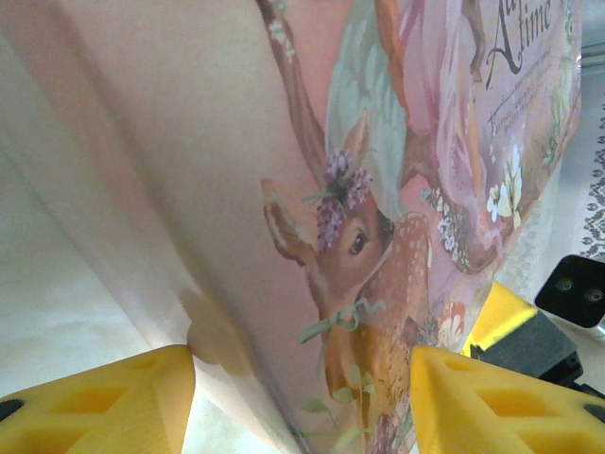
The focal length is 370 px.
- Which of the point at (493,183) or the point at (364,289) is the shorter distance from the camera? Use a full sentence.
- Between the point at (364,289) and the point at (493,183), the nearer to the camera turns out to be the point at (364,289).
- Which has the larger depth value, the point at (351,351) or the point at (600,173)? Use a full sentence.
- In this photo, of the point at (351,351) and the point at (600,173), the more distant one is the point at (600,173).
- So how far away from us is the point at (36,388) in this picture? Roughly is fine. Use a full sentence.
- The estimated depth of the point at (36,388) from the camera is 7 centimetres.
- Estimate the real-world distance between the point at (351,351) and the point at (454,30). Roughly is fine. Use a full sentence.
- The actual distance between the point at (351,351) and the point at (454,30) is close to 8 centimetres.
- How far from the point at (600,173) is the point at (364,289)? Roughly is fine. Use a full sentence.
- Measured in 3D, the distance from the point at (364,289) to the point at (600,173) is 77 centimetres.
